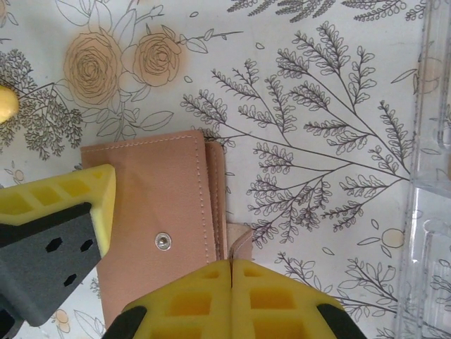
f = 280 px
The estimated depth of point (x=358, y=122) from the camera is 11.5 centimeters.
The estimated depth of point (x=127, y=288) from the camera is 15.1 centimeters.
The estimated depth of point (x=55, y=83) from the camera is 16.0 centimeters.
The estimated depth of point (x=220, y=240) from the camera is 13.6 centimeters.
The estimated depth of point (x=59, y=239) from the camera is 9.8 centimeters.
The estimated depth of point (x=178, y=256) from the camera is 13.6 centimeters.
